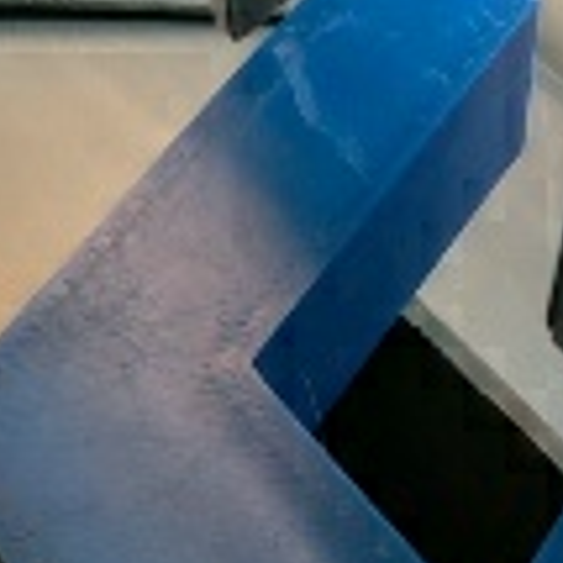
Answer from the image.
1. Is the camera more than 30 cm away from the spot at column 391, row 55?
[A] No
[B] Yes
[A]
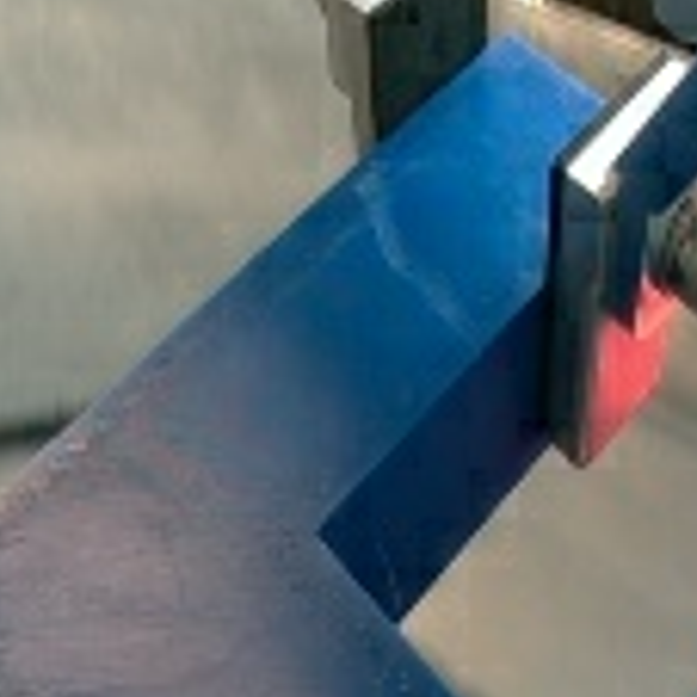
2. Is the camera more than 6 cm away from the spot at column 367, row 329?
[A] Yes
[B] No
[A]
